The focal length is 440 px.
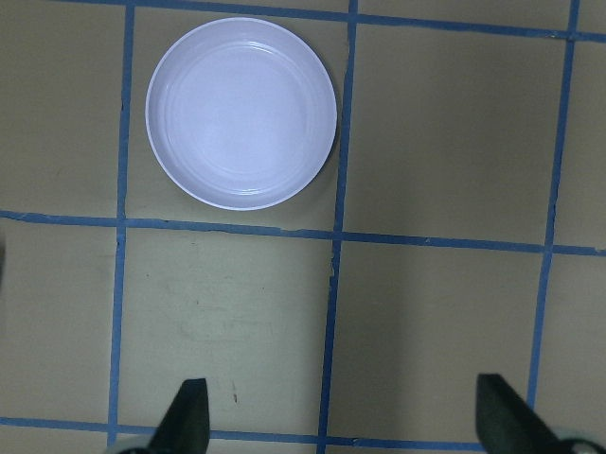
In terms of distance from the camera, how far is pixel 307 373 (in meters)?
0.510

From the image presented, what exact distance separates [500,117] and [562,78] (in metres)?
0.083

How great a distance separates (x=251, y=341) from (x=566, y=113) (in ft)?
1.452

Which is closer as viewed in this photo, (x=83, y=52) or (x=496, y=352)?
(x=83, y=52)

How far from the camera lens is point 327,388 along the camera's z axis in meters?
0.512

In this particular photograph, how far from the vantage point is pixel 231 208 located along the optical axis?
1.536 feet

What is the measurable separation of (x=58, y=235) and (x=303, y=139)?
0.971ft

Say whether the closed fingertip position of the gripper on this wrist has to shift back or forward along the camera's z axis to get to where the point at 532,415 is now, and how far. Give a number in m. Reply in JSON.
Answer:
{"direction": "back", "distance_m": 0.042}

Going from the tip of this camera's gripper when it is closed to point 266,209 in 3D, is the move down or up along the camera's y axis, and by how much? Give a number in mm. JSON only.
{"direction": "up", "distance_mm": 79}

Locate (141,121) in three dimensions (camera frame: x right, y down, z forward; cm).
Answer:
(-18.2, -11.9, 48.7)

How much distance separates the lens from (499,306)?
0.509 metres

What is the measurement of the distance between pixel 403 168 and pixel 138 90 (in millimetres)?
307

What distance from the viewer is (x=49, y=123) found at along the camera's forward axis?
1.591ft

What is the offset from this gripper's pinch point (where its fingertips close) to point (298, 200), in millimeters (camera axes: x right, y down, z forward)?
(-20, -90, 335)

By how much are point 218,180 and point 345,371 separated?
10.35 inches

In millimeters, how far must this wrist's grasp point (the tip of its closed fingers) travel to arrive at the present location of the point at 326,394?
378

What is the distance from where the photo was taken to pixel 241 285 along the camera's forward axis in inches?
19.75

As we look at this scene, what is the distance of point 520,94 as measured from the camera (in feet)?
1.616

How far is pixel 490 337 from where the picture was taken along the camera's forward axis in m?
0.511

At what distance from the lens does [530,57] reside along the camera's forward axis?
19.29 inches

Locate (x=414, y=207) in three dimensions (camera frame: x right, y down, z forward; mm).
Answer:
(123, -24, 499)

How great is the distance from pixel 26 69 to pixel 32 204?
0.488ft

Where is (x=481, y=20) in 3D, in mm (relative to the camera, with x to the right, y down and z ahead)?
(195, -231, 486)
